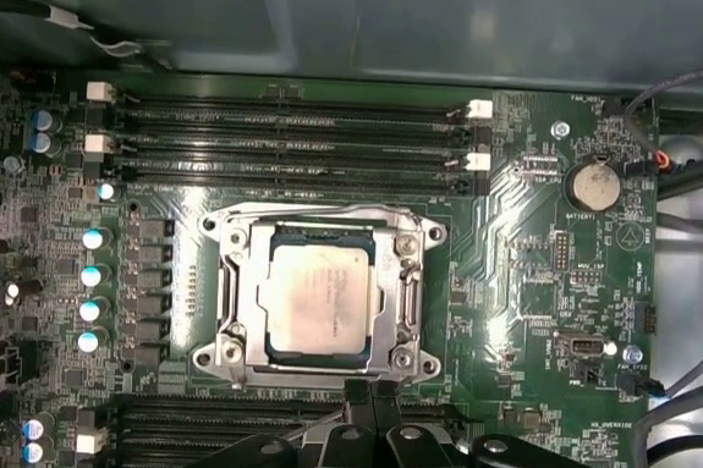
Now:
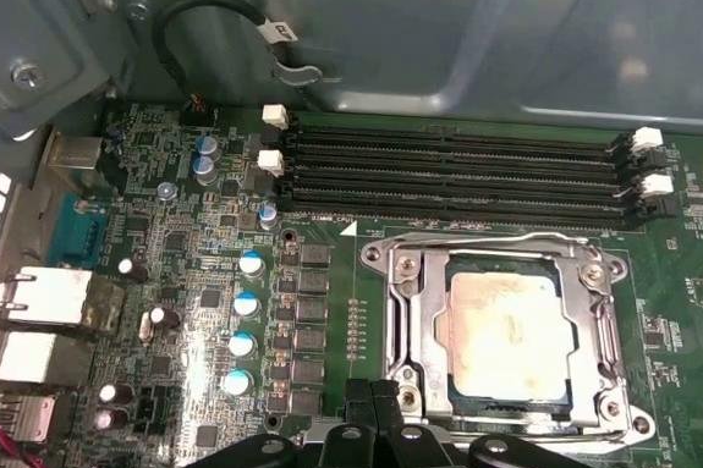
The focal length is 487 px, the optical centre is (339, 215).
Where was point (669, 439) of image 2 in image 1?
[452, 376]
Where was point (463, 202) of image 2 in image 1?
[298, 171]
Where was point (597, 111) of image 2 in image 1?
[442, 72]
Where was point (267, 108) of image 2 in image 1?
[90, 86]
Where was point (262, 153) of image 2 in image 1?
[88, 138]
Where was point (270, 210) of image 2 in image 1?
[108, 188]
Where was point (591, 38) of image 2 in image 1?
[398, 28]
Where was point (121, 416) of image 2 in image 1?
[0, 366]
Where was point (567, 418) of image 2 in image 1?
[364, 366]
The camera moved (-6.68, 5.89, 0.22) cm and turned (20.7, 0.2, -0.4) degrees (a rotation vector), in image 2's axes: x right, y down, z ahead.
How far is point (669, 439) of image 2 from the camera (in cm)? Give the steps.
Same point in image 1: (452, 376)
Lens distortion: small
Without the rotation = (452, 376) rotated by (-20.7, -0.2, 0.4) degrees = (473, 610)
Parallax in x = 473 - 669 = -196 px
Pixels from centre = 473 - 339 = 134 px
Depth = (focal length × move right - pixels from centre × move ahead) / parallax = (487 × (-6.68) - 134 × 0.22) / (-196) = (-3253.16 - 29.48) / (-196) = -3282.64 / (-196) = 16.7 cm
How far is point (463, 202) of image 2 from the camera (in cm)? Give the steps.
Same point in image 1: (298, 171)
Lens distortion: small
Without the rotation = (298, 171) rotated by (-20.7, -0.2, 0.4) degrees = (295, 350)
Parallax in x = 295 - 463 = -168 px
Pixels from centre = 295 - 339 = -44 px
Depth = (focal length × move right - pixels from centre × move ahead) / parallax = (487 × (-6.68) - (-44) × 0.22) / (-168) = (-3253.16 - (-9.68)) / (-168) = -3243.48 / (-168) = 19.3 cm
